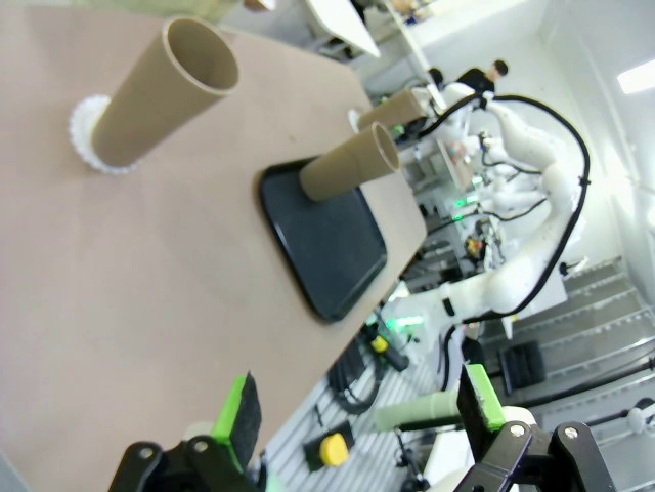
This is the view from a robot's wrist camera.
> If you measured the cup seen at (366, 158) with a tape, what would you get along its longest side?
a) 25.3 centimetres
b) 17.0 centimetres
b)
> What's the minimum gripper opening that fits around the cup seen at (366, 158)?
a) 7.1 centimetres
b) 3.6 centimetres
a)
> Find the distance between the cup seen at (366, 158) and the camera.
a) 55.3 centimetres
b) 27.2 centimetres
a)
